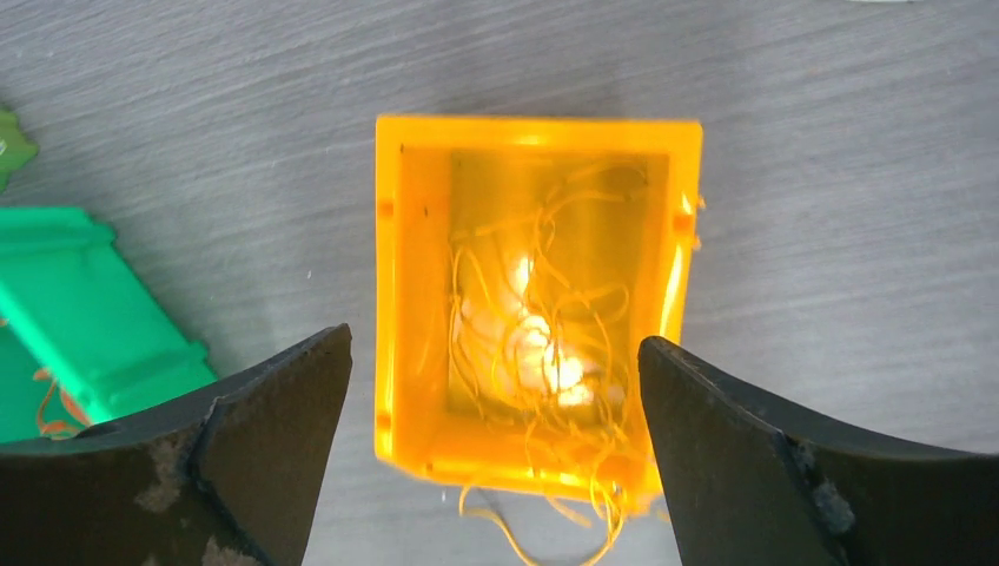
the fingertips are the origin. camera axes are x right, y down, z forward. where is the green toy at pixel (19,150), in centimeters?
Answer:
[-28.2, -9.6, 14.9]
